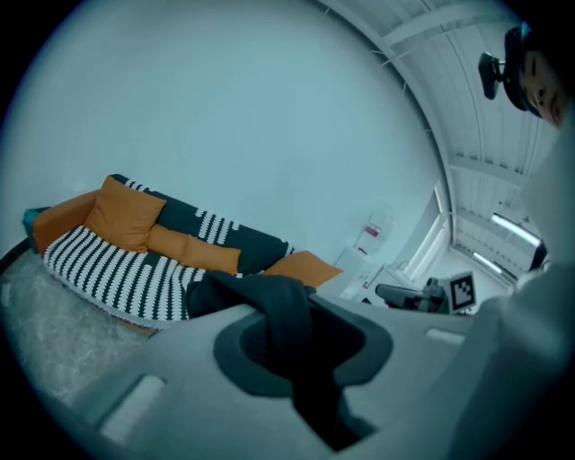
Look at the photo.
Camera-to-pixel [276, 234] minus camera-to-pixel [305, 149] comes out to 8 inches.
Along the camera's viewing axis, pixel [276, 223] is 42 inches out.
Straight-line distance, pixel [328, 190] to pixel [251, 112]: 32 inches.
